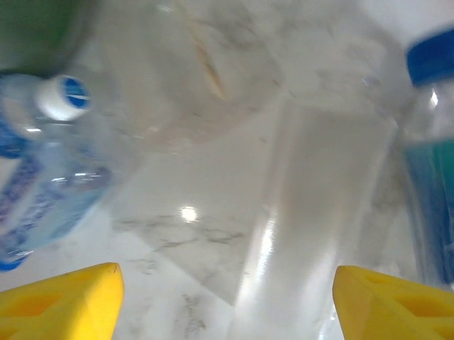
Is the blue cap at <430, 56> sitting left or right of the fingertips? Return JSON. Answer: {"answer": "right"}
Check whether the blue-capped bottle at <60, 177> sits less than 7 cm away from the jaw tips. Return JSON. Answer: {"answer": false}
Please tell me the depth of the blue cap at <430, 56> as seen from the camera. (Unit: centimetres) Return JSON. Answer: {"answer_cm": 13.5}
